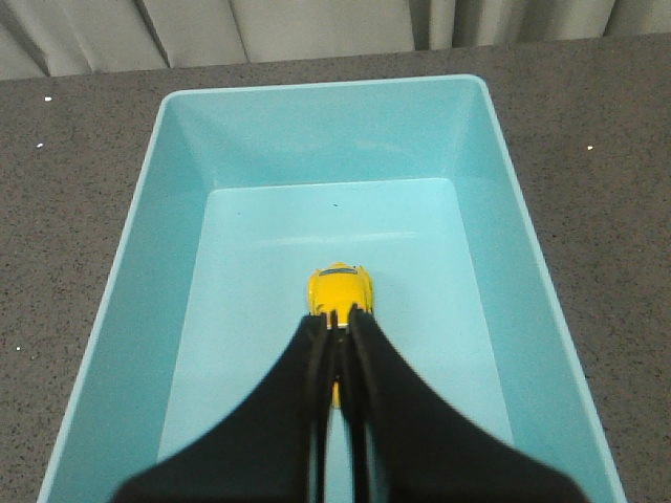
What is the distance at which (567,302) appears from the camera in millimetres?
375

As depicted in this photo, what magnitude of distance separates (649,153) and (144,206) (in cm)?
42.9

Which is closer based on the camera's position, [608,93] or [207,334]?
[207,334]

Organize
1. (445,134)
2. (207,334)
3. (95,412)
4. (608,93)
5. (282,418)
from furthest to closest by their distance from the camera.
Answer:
1. (608,93)
2. (445,134)
3. (207,334)
4. (95,412)
5. (282,418)

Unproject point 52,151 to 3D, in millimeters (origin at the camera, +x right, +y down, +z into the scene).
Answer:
(-278, -75, 508)

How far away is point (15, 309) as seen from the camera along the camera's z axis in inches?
15.57

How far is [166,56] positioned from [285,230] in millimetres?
287

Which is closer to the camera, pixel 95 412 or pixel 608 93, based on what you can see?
pixel 95 412

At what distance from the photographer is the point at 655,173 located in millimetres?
449

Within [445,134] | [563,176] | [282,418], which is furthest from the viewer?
[563,176]

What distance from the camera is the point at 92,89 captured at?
56.6 centimetres

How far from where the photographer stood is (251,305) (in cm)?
38.3

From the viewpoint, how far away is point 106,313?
272 mm

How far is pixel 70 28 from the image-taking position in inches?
21.43

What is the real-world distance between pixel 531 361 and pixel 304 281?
6.85 inches

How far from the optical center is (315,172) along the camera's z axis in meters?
0.45

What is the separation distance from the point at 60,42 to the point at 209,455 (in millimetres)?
614

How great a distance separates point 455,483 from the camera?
0.06 metres

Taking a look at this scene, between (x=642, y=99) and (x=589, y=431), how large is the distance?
0.41m

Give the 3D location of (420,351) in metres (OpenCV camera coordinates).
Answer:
(0.058, 0.085, 0.355)

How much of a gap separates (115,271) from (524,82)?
1.447 ft

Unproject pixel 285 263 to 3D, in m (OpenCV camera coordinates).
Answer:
(-0.040, 0.028, 0.406)
